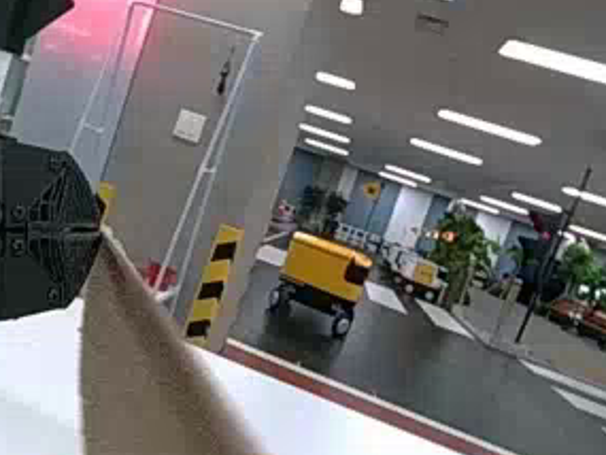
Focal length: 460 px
How do the spot at (x=536, y=434) and the spot at (x=381, y=411) compare, which is closer to the camera?
Answer: The spot at (x=381, y=411)
Depth-wise, the spot at (x=604, y=424) or the spot at (x=273, y=98): which comes first?
Answer: The spot at (x=273, y=98)
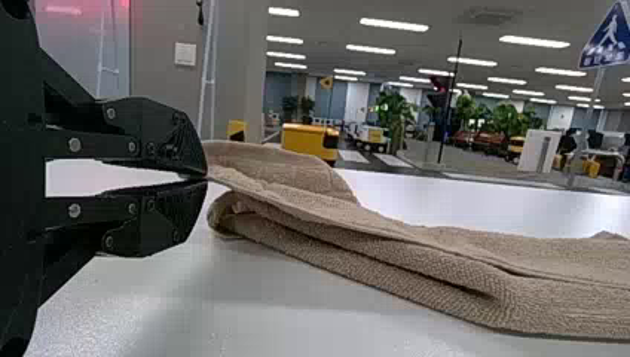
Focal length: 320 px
How do the spot at (x=213, y=137) and the spot at (x=577, y=21) compare, which is closer to the camera?
Answer: The spot at (x=213, y=137)
Depth-wise, the spot at (x=599, y=173) or the spot at (x=107, y=67): which comes first?
Answer: The spot at (x=107, y=67)
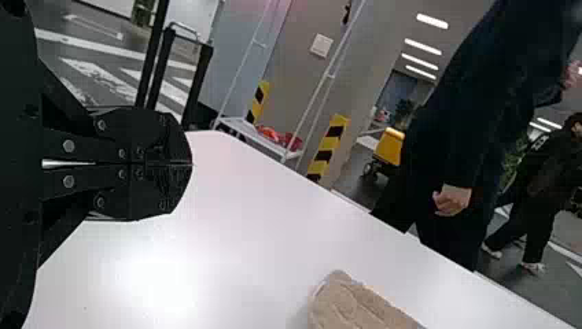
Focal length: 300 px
How do the spot at (x=332, y=19) and the spot at (x=358, y=200) compare, which is closer to the camera?
Answer: The spot at (x=332, y=19)
Depth-wise, the spot at (x=191, y=220) or the spot at (x=316, y=222): which comes first?
Answer: The spot at (x=191, y=220)
